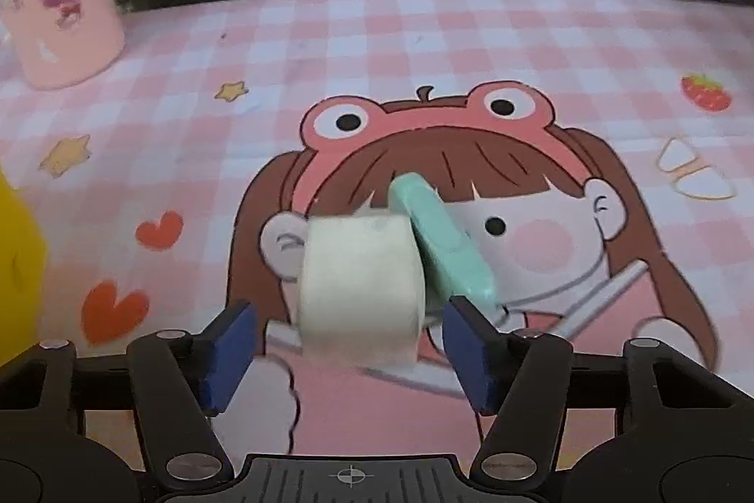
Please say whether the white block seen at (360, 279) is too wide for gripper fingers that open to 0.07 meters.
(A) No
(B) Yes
A
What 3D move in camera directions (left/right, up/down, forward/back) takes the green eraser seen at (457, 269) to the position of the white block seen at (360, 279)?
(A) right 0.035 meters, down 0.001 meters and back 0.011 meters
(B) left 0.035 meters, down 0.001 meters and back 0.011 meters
B
